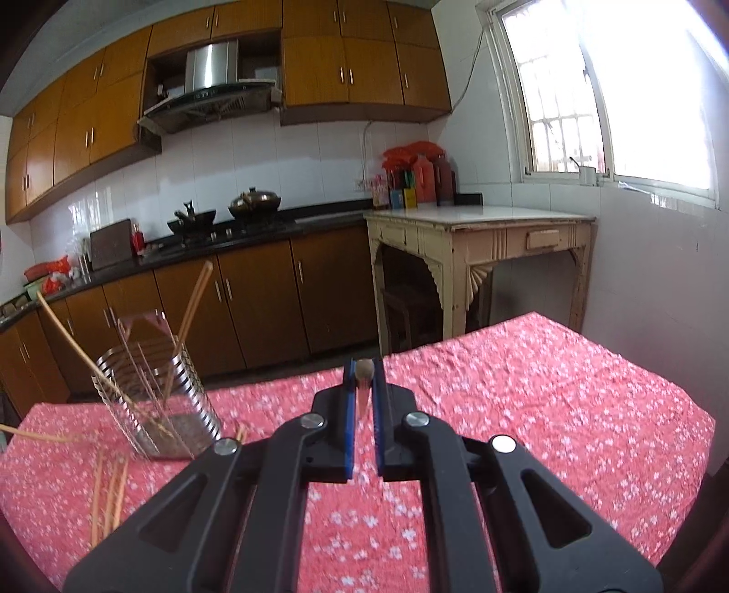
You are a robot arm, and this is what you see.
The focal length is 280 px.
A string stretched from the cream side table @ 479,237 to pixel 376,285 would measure 74.4 cm.
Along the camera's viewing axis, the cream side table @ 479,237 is 66.3 cm out.
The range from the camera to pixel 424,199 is 159.4 cm.
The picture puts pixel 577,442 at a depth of 21.0 cm.
